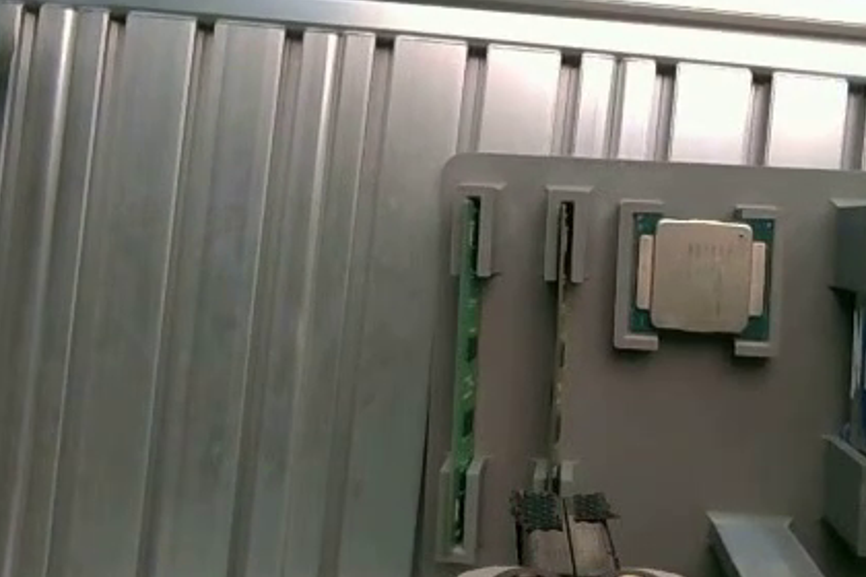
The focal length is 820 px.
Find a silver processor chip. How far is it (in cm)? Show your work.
Position in the image: (700, 254)
Edges: (699, 332), (704, 221)
Size in pixels = sqrt((704 - 699)^2 + (332 - 221)^2) = 111 px
True size ≈ 4.3 cm
Distance = focal length * true size / size in pixels = 820 * 4.3 / 111 = 31.8 cm
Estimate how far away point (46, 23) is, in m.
0.351
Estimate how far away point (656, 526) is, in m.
0.327
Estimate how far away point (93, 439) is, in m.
0.343
